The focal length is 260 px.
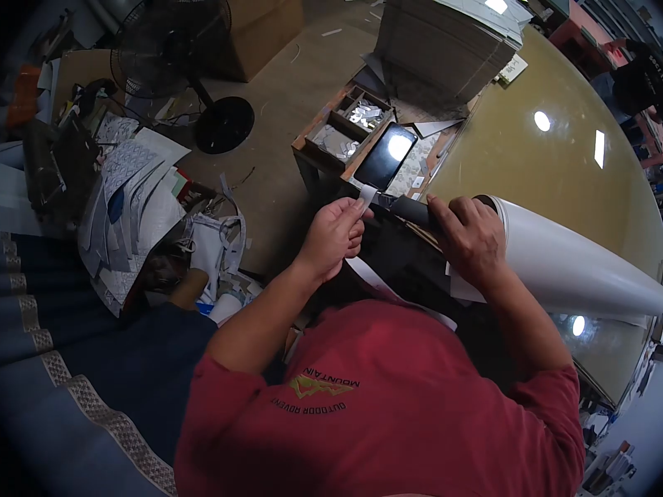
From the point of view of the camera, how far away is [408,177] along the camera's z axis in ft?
1.665

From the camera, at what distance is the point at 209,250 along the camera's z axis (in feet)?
4.355

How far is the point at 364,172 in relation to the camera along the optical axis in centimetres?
51.3

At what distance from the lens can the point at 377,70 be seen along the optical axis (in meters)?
0.511

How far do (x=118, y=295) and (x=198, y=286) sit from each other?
60.3 centimetres

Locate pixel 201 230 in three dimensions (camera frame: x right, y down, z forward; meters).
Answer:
(-0.744, -0.098, 1.317)

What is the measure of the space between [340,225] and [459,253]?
0.499ft

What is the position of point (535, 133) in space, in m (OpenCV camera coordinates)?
(0.573, -0.325, 0.490)

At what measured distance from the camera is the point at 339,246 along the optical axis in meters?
0.319

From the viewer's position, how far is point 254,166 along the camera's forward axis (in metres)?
1.416

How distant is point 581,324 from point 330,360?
3497 millimetres

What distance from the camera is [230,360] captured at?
311mm

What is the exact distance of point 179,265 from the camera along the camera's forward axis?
1.257 meters

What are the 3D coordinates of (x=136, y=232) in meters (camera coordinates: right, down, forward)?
(-0.582, -0.041, 0.590)

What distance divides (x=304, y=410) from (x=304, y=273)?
6.70 inches

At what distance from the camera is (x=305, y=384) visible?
0.235 m
